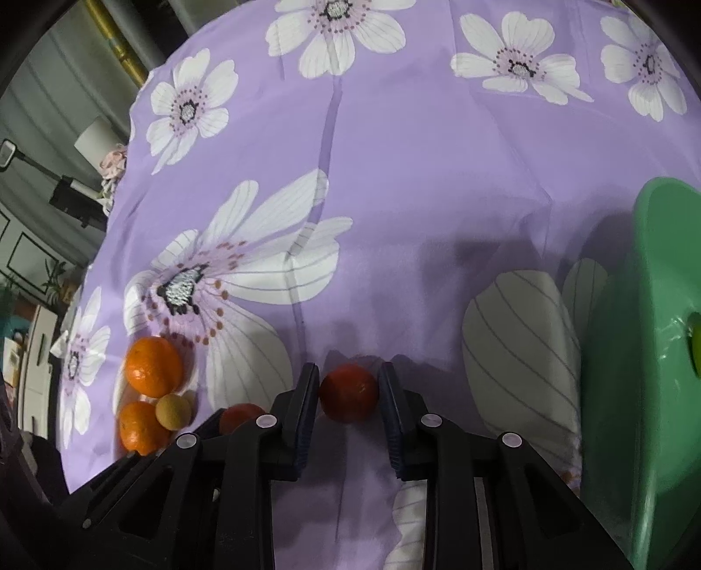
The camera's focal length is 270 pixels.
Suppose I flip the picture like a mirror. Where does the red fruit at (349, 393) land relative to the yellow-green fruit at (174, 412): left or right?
left

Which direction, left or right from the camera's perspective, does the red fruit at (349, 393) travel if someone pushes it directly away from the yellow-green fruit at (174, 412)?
right

